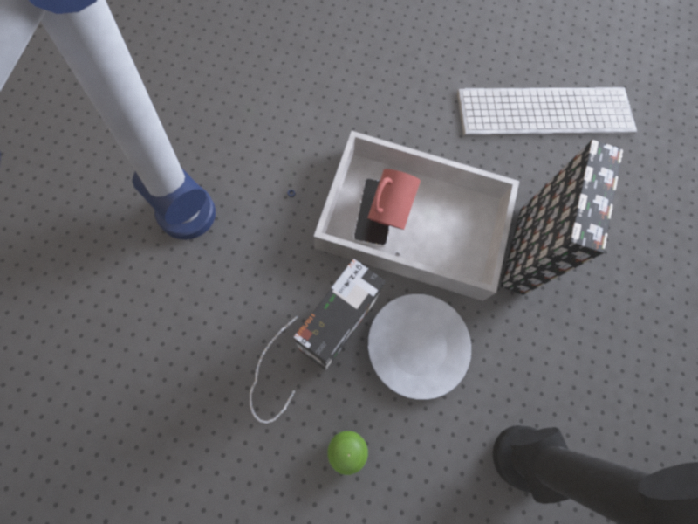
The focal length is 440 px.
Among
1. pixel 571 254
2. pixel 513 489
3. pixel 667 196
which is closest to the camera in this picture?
pixel 571 254

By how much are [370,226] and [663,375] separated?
27.06 inches

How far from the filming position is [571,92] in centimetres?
109.9

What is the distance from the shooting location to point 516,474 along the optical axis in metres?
0.81

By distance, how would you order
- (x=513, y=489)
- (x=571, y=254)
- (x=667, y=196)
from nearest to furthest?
(x=571, y=254) < (x=513, y=489) < (x=667, y=196)

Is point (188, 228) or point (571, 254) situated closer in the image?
point (571, 254)

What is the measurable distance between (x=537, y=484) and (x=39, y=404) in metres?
0.91

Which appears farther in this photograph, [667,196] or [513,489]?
[667,196]

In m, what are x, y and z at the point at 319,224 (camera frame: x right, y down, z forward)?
(-0.060, -0.077, 0.891)

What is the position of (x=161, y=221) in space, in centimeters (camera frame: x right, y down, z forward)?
(-39.2, -8.5, 91.5)

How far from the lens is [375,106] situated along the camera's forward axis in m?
1.07

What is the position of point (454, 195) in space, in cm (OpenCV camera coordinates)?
(24.2, -15.4, 100.9)

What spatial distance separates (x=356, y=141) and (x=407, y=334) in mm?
435

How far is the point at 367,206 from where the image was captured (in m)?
0.98

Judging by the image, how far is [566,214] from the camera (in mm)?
733

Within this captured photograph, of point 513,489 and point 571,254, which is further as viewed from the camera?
point 513,489

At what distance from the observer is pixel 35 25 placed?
436 millimetres

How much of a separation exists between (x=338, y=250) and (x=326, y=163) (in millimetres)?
230

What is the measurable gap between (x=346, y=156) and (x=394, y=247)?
0.22m

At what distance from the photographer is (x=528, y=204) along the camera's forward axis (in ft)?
3.15

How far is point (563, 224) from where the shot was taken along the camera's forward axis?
0.73 metres

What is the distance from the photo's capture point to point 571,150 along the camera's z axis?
106.7 centimetres

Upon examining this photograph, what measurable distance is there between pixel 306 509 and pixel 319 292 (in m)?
0.41
